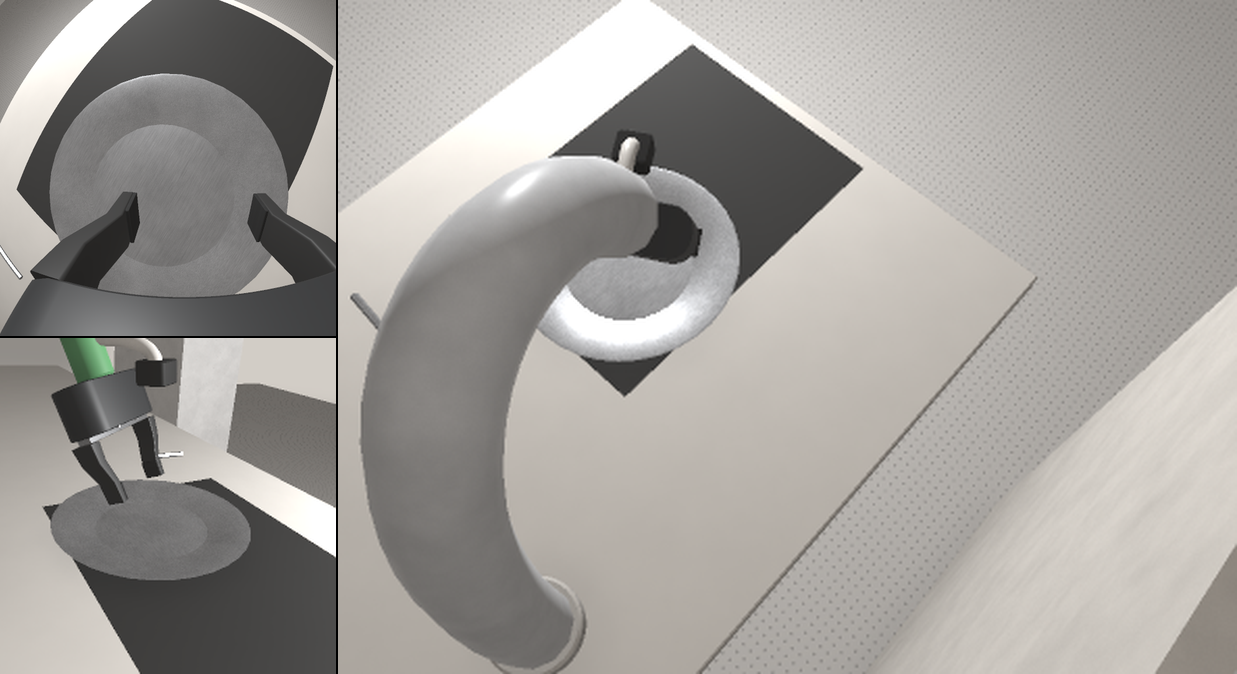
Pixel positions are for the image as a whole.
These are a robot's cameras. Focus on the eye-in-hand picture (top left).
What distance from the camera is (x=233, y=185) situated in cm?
17.3

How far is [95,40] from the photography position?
0.708ft

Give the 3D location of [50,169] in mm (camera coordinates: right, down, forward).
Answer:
(-145, 1, 204)

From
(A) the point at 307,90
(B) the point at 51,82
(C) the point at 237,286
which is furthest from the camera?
(B) the point at 51,82

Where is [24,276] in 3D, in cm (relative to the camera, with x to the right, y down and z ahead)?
(-22.4, 16.4, 19.9)

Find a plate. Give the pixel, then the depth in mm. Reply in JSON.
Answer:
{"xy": [177, 182], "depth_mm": 180}

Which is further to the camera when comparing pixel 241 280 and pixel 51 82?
pixel 51 82

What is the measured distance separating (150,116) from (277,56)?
7.03 inches

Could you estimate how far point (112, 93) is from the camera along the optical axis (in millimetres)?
185

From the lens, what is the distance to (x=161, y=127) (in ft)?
0.612

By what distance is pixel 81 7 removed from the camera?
3.663ft

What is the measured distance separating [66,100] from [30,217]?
161 mm

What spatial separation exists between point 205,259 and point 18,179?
0.863 feet

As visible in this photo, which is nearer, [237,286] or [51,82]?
[237,286]

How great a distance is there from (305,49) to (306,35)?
4.328 feet

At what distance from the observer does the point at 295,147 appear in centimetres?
17.2

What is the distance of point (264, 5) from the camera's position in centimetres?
92.3

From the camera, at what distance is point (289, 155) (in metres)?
0.172
